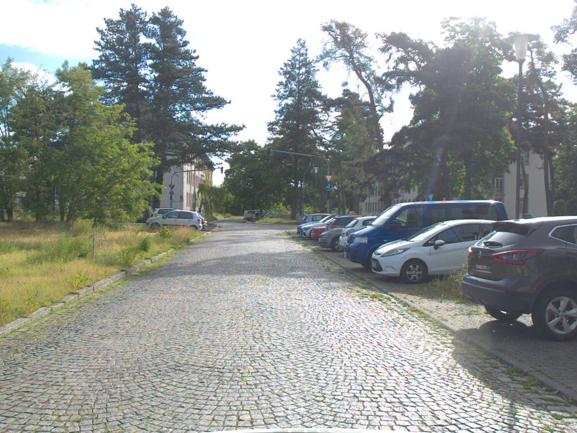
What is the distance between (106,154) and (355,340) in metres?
30.8

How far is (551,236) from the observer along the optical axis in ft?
25.6

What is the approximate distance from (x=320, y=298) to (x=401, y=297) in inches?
74.6

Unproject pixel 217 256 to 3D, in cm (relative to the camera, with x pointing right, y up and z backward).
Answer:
(-245, -133, -2025)

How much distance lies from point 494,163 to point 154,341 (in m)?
47.6

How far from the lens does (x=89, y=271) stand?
44.4 ft

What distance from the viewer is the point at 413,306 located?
10400 mm

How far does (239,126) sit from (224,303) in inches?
2051

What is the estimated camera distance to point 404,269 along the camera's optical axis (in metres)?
14.1

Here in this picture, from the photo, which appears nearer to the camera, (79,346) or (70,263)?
(79,346)

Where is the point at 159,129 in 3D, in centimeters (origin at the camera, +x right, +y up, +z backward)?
(-1247, 803, -5643)

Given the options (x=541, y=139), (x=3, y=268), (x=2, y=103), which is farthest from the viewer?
(x=541, y=139)

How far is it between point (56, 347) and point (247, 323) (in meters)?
2.49

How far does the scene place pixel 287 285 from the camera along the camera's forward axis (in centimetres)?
1274

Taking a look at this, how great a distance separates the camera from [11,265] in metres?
13.5

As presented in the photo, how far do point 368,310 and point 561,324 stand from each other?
2.97 meters

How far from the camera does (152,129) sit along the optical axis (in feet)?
183

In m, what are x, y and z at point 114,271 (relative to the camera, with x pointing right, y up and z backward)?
(-4.20, -1.26, -14.06)

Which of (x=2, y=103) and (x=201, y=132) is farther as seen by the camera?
(x=201, y=132)

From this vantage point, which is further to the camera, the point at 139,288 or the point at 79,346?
the point at 139,288

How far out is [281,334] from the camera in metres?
7.31

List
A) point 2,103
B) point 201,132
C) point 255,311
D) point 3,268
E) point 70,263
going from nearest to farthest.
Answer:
point 255,311
point 3,268
point 70,263
point 2,103
point 201,132

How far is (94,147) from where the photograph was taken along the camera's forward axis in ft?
117
